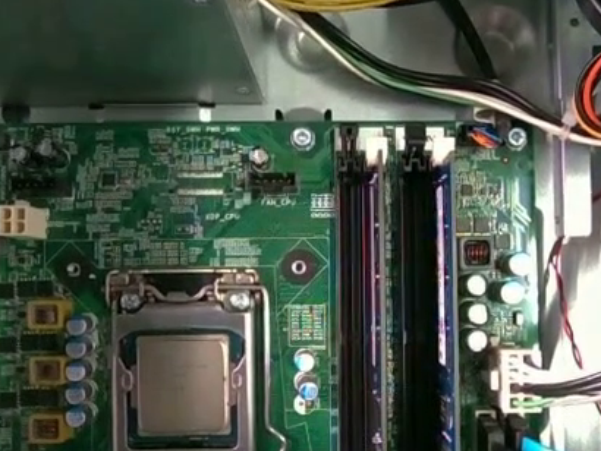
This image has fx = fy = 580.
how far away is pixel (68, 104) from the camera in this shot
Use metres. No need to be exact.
0.21

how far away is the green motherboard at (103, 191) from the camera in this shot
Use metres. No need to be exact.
0.20

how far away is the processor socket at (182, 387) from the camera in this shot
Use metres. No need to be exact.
0.19

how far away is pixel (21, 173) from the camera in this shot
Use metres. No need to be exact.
0.20

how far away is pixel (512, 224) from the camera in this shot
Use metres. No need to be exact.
0.19

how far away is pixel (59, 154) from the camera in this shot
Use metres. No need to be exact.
0.20

